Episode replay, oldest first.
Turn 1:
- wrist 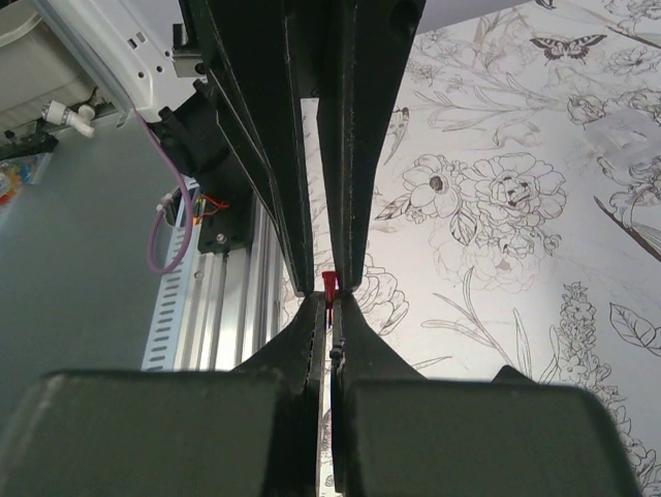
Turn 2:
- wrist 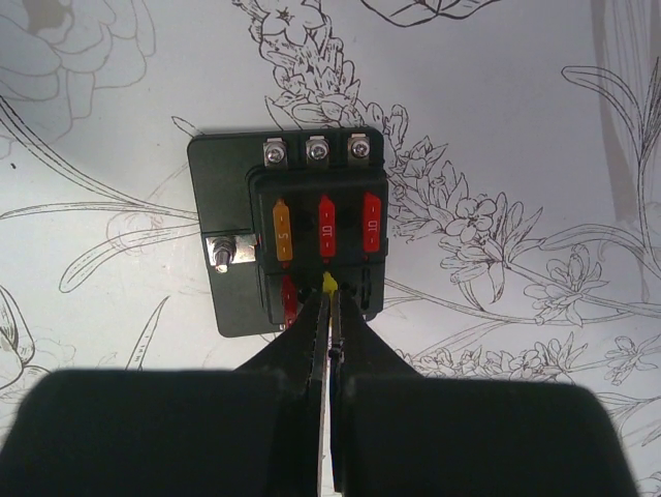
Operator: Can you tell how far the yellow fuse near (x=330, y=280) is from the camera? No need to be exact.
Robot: I'd say 6 in.
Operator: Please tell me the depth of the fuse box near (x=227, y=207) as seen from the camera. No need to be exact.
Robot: Close to 6 in.
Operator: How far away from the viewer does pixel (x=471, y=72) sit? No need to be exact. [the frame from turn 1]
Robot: Around 22 in.
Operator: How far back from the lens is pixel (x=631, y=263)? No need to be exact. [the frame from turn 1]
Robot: Somewhere near 14 in.
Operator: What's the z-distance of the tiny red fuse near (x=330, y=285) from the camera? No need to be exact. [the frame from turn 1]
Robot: The camera is 5 in from the tiny red fuse near (x=330, y=285).
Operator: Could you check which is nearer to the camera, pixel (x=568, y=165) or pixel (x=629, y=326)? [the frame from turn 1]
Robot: Closer: pixel (x=629, y=326)
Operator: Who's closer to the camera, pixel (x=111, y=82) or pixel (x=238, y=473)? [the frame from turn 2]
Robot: Pixel (x=238, y=473) sits closer.
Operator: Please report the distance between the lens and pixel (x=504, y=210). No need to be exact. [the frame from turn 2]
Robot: I'd say 7 in.
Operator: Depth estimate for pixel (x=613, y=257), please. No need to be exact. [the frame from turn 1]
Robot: The depth is 14 in.
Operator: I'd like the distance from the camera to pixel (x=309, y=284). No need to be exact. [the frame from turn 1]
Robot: Somewhere near 5 in.
